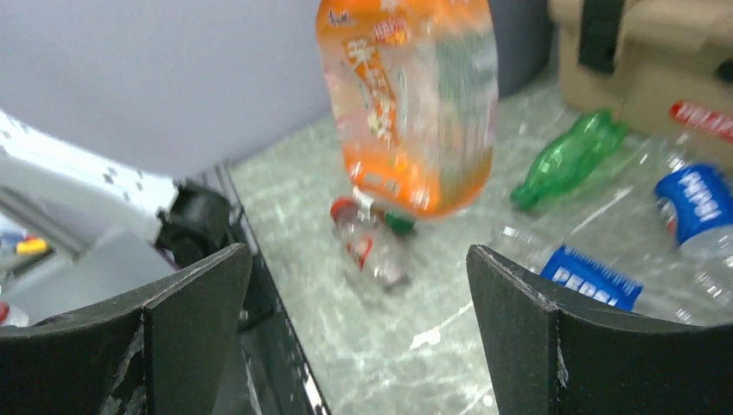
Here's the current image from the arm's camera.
Q: Listing the translucent green plastic bottle located at 569,159 and the red-white labelled bottle located at 375,250 by position from left to right, someone accidentally reversed the order. Which ended up last, the translucent green plastic bottle located at 569,159 or the red-white labelled bottle located at 375,250?
A: the red-white labelled bottle
Q: Which is horizontally closer to the right edge of the image, the red-white labelled bottle located at 375,250 or the translucent green plastic bottle located at 569,159?
A: the translucent green plastic bottle
Q: Would the tan toolbox located at 645,47 be cut away before the middle if you cropped the photo bit by bit from its left side?
A: no
